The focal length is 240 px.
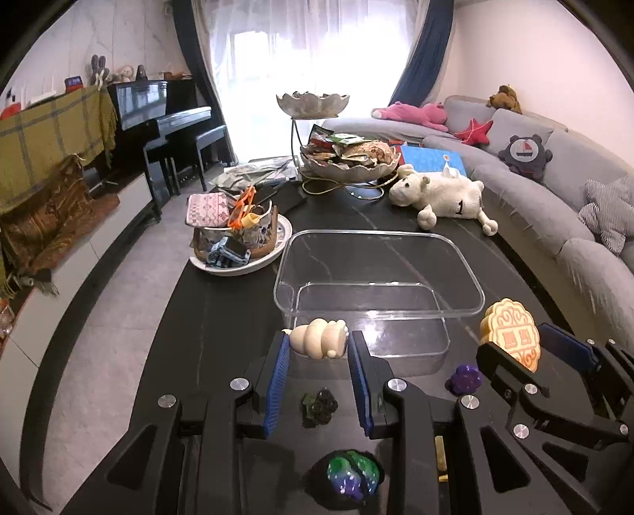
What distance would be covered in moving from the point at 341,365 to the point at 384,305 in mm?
119

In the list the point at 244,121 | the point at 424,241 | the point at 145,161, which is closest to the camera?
the point at 424,241

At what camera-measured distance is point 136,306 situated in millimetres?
891

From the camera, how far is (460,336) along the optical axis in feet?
0.991

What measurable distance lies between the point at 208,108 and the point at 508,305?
8.720 ft

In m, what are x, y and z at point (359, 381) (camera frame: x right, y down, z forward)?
(0.016, 0.040, 0.085)

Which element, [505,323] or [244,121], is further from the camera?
[244,121]

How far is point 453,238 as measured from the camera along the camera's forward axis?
48.7cm

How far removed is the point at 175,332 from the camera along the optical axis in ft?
1.043

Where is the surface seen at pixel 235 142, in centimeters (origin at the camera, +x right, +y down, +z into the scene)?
(-91.4, -148.3, 231.4)

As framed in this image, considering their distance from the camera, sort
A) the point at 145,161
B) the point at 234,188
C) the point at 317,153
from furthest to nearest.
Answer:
the point at 145,161 > the point at 317,153 > the point at 234,188

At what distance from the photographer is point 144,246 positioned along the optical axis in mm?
1254

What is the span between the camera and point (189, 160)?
1.819m

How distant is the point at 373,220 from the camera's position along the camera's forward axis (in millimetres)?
540

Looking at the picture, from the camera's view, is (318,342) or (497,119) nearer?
(318,342)

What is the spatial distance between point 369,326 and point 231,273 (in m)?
0.245

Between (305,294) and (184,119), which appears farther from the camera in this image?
(184,119)

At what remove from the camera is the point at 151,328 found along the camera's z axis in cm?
81.1

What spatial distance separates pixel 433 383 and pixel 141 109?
239.7 cm

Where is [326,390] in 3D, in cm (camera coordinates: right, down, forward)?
(0.9, 11.8, 23.3)

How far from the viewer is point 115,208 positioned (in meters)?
0.972

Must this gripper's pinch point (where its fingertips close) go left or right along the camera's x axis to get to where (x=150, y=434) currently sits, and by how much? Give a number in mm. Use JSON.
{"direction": "left", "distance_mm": 51}

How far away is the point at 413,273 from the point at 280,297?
0.228 metres

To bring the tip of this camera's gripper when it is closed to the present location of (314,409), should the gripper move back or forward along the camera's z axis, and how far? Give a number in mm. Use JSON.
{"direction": "forward", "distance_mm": 87}

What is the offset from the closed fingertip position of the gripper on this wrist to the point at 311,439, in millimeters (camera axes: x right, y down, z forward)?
(-6, 137, 85)

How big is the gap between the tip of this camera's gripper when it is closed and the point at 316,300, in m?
0.231

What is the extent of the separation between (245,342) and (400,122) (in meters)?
2.371
